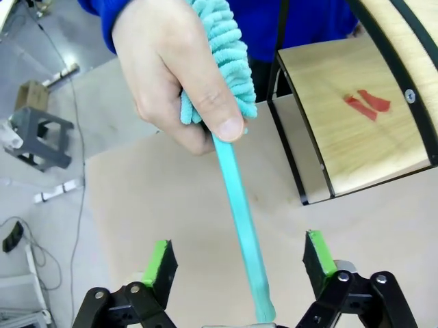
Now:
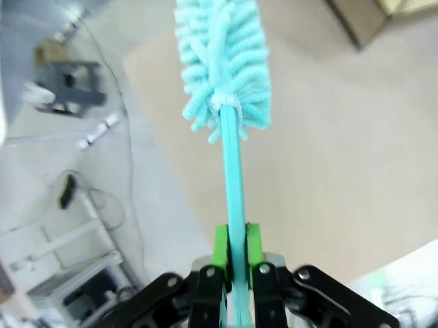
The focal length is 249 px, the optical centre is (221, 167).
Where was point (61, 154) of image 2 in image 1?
[16, 200]
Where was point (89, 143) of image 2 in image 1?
[43, 199]
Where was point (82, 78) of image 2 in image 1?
[54, 134]
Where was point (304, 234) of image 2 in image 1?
out of view
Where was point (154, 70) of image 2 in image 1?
[109, 180]
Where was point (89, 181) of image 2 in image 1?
[34, 236]
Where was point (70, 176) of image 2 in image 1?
[18, 224]
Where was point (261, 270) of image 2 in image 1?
on the gripper
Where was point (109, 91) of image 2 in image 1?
[74, 156]
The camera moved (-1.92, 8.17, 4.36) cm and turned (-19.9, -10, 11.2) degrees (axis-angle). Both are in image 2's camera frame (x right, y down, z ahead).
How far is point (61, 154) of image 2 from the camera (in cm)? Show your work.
Same point in image 1: (16, 200)
Lens distortion: too large to triangulate
Estimated depth ≈ 174.6 cm
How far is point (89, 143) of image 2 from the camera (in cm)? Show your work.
Same point in image 1: (43, 199)
Lens distortion: too large to triangulate
Estimated depth ≈ 162.4 cm
